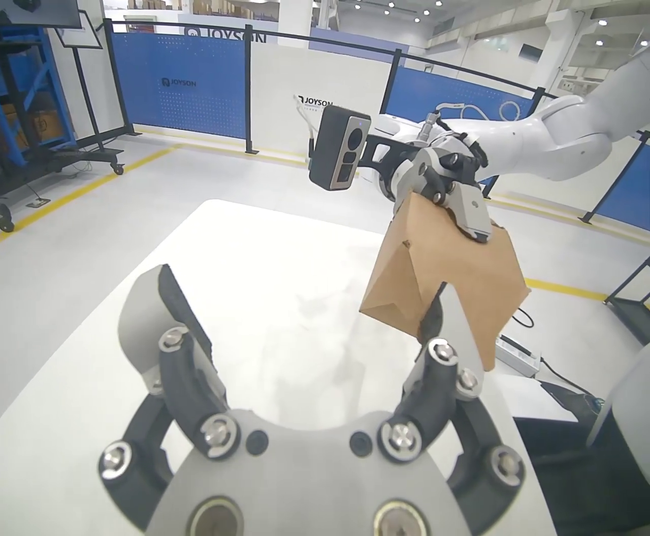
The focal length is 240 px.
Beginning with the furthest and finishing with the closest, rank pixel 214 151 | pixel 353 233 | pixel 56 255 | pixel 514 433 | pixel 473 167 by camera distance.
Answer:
1. pixel 214 151
2. pixel 56 255
3. pixel 353 233
4. pixel 514 433
5. pixel 473 167

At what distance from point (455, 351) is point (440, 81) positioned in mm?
3191

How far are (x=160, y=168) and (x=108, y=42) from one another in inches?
63.91

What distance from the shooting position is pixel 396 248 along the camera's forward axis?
151mm

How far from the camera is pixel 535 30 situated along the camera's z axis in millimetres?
3172

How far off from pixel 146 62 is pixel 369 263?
3493 mm

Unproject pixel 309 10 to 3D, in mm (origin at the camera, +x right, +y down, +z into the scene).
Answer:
(-14, -3473, 2993)

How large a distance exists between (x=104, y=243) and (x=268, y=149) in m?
2.165

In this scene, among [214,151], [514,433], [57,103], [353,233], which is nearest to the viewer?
[514,433]

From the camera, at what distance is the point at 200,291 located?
388 millimetres

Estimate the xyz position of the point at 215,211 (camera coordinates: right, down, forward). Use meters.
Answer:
(-0.227, -0.144, 0.575)

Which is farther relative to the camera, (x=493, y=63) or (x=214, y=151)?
(x=493, y=63)

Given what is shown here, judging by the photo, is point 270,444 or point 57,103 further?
point 57,103

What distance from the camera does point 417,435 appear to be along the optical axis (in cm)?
5.6

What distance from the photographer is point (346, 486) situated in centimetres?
5.0

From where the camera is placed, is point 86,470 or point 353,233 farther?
point 353,233

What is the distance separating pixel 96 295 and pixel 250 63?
8.529ft

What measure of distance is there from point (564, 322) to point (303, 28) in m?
4.303

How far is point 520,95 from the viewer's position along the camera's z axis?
2347 millimetres

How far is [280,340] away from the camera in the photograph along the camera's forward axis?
0.347m

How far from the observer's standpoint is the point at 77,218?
148.9cm

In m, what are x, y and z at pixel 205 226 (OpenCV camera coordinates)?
(-0.228, -0.101, 0.527)

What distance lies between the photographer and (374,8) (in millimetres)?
4089
